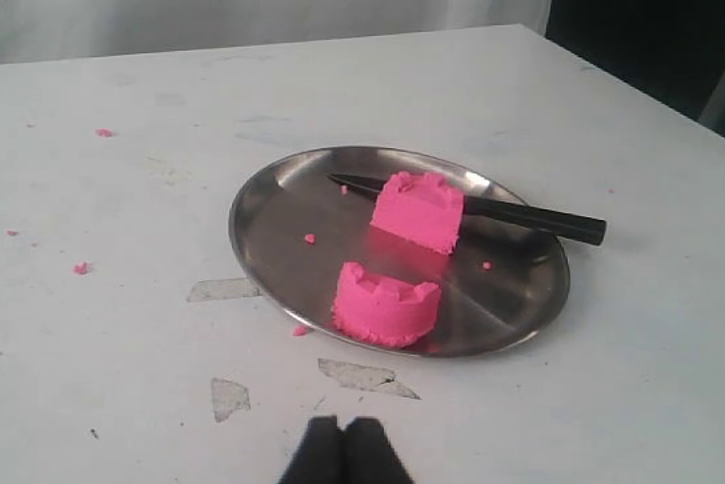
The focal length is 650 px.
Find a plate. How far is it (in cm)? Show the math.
Position in the image: (504, 280)
Edge pixels: (229, 226), (568, 277)
Span in the image = √((568 - 229)² + (277 - 226)²) = 343 px
Real span ≈ 25.4 cm
Depth = focal length · real span / span in the image = 650 · 25.4 / 343 = 48.1 cm
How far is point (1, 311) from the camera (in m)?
0.399
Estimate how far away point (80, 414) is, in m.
0.354
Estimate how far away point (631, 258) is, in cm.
54.9
